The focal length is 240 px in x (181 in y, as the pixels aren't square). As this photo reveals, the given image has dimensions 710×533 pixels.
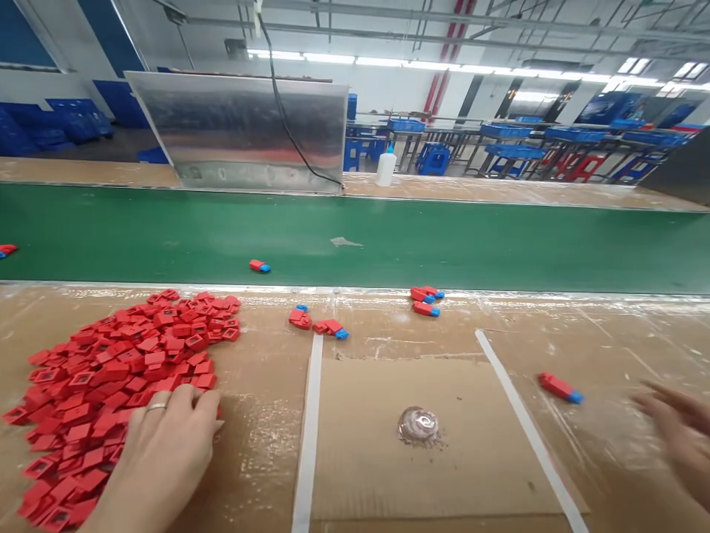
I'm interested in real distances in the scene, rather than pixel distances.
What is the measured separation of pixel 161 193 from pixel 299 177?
51.4 centimetres

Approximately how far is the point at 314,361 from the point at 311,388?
4.3 centimetres

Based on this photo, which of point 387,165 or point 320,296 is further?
point 387,165

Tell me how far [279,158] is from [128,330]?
78.8 cm

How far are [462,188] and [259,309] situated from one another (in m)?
1.12

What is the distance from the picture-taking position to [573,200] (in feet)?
3.77

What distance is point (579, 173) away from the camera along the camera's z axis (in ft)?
14.77

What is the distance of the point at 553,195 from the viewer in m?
1.18

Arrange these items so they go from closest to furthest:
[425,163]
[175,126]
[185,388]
[185,388]
[175,126]
[425,163]

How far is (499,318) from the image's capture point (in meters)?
0.45

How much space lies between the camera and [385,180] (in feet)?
3.36

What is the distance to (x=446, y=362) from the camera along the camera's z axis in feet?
1.18

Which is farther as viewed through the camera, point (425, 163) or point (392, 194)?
point (425, 163)

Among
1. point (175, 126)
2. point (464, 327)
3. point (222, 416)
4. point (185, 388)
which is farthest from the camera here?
point (175, 126)

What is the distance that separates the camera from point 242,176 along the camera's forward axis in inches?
33.65

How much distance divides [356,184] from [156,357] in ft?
3.27

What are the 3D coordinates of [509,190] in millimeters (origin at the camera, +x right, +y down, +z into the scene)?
(728, -476, 1179)

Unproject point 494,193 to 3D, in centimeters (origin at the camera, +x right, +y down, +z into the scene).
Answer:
(61.2, -42.4, 109.8)

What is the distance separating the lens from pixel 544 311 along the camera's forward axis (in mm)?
487

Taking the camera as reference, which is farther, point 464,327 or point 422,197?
point 422,197

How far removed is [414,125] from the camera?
10.019 ft

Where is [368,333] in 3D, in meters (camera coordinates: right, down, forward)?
(0.022, 0.148, 0.389)

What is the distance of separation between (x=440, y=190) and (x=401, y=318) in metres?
0.89
